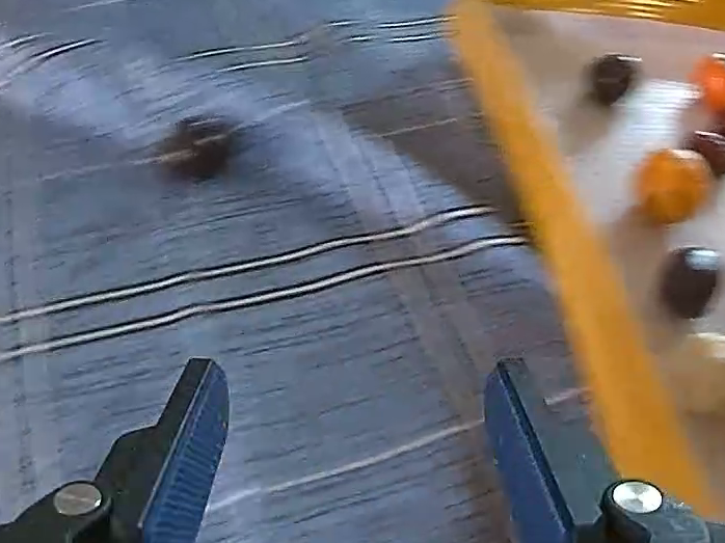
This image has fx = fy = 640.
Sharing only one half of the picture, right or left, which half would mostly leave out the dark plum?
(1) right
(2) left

1

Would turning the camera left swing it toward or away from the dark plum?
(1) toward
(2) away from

1

